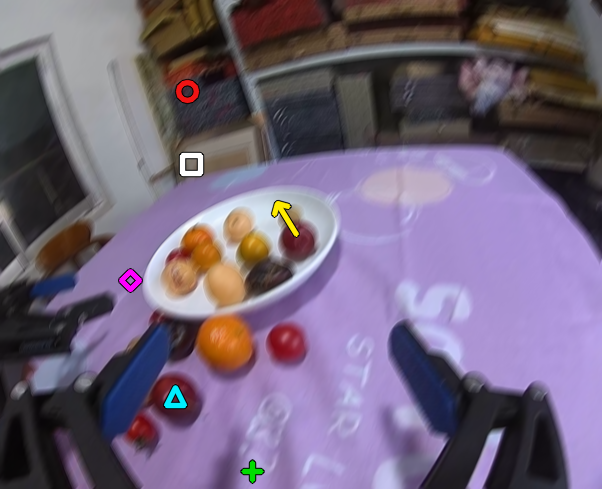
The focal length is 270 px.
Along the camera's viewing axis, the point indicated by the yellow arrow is 40.5cm out.
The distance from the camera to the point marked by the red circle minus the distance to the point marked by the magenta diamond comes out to 101.2cm.
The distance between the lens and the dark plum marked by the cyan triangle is 16.1cm.
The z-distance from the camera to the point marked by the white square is 149.1cm.
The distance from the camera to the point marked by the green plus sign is 13.2cm.
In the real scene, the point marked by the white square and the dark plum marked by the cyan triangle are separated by 157.0cm, point to point.
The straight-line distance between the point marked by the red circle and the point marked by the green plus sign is 181.8cm.
